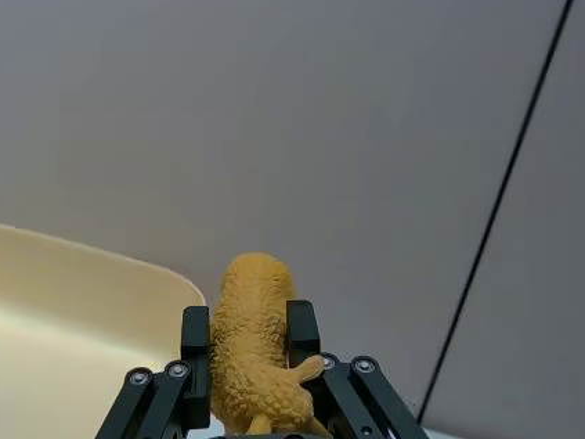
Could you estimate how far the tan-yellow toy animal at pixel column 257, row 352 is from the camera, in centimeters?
That's 15.5 centimeters.
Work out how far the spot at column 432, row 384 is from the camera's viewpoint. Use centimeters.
The spot at column 432, row 384 sits about 46.8 centimeters away.
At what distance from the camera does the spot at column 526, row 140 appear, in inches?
Its depth is about 15.7 inches.
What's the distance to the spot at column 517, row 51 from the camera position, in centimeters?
About 37.0 centimeters.
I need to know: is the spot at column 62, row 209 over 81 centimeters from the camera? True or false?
false
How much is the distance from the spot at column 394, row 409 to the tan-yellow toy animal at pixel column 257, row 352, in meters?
I'd say 0.040 meters.
